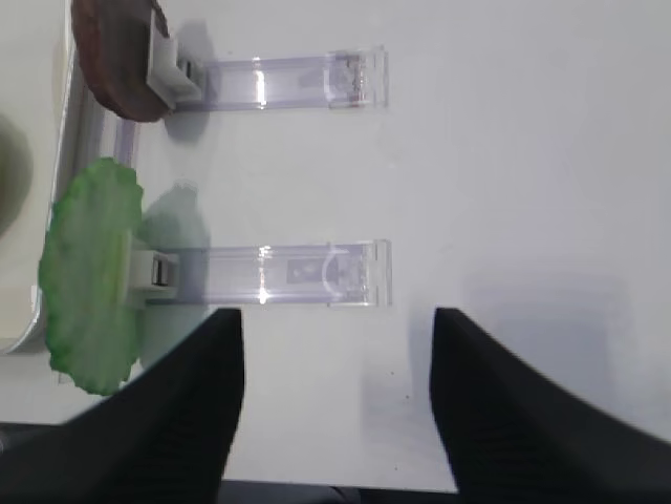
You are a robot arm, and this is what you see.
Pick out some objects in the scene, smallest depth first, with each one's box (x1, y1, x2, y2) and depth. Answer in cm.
1. green lettuce leaf: [39, 159, 143, 395]; 23.8 cm
2. clear plastic holder: [147, 240, 391, 306]; 30.4 cm
3. clear plastic holder: [176, 46, 388, 112]; 33.2 cm
4. white tray: [0, 0, 69, 354]; 36.2 cm

